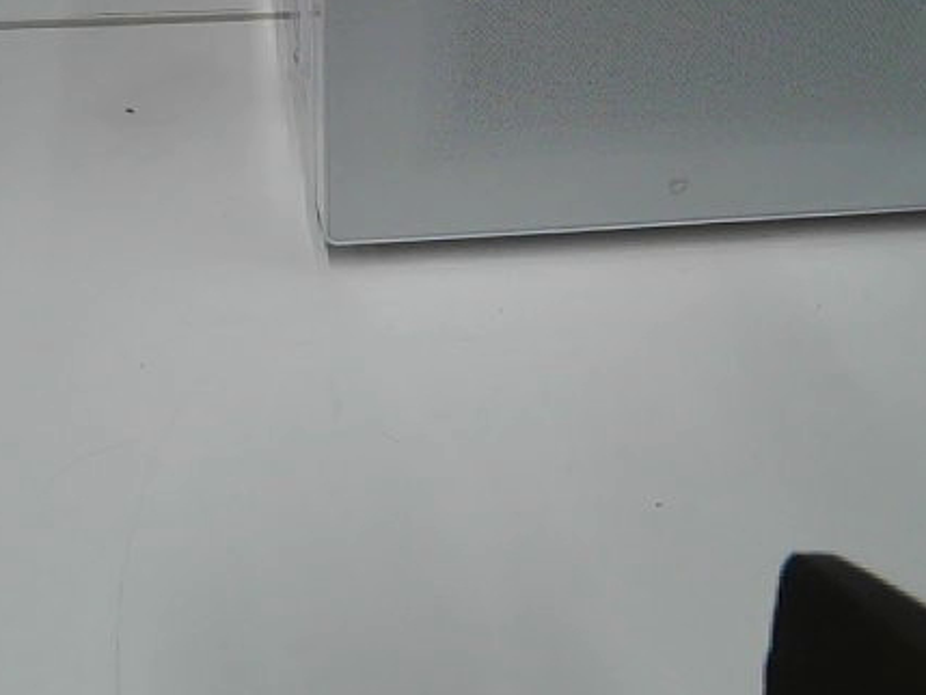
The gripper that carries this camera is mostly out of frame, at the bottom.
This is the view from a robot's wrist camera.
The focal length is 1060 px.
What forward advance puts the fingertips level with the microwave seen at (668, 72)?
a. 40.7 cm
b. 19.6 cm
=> a.
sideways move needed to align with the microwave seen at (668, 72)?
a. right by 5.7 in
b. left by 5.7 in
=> a.
